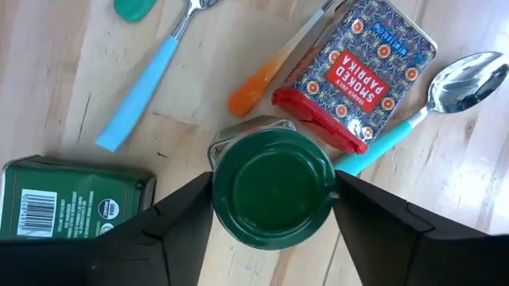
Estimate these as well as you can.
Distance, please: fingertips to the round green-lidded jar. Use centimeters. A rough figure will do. approximately 2 cm
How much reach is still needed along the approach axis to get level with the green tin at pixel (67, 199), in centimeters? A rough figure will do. approximately 4 cm
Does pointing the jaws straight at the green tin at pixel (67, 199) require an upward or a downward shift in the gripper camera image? down
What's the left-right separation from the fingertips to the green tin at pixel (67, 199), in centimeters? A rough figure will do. 12 cm left
